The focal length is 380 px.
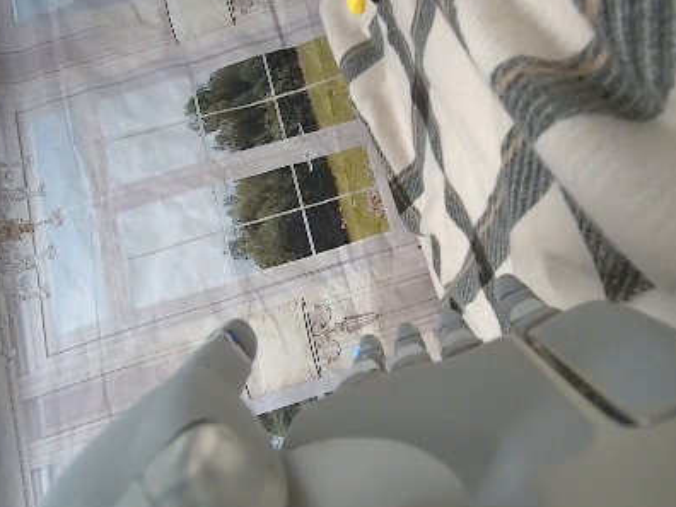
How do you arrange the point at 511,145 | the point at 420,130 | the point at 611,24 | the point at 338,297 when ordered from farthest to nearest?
1. the point at 338,297
2. the point at 420,130
3. the point at 511,145
4. the point at 611,24

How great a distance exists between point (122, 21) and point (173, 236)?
385mm

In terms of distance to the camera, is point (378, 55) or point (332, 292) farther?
point (332, 292)

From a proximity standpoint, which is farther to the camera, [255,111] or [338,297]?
[255,111]

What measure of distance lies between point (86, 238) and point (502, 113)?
644mm

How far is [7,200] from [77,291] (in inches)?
7.62

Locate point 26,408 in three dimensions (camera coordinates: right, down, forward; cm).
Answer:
(-46.6, 21.5, 57.7)

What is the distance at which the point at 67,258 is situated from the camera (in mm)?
621

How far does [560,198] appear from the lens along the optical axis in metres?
0.18

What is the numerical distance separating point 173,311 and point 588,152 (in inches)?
22.98

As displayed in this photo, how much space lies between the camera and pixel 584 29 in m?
0.14

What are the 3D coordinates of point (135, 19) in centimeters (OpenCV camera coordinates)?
(-35.6, -37.9, 71.0)

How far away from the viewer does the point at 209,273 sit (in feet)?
1.96

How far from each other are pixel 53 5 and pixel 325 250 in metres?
0.65

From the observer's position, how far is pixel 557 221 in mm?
184

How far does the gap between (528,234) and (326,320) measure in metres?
0.40

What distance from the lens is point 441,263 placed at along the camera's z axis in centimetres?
45.4

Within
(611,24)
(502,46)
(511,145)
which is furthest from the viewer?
(511,145)

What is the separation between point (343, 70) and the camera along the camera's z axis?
0.52 m

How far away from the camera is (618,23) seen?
10.9cm

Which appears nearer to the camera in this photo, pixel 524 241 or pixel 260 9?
pixel 524 241

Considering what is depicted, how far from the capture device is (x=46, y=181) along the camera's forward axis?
0.65 metres

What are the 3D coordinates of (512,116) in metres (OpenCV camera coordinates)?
(0.070, -0.049, 0.151)
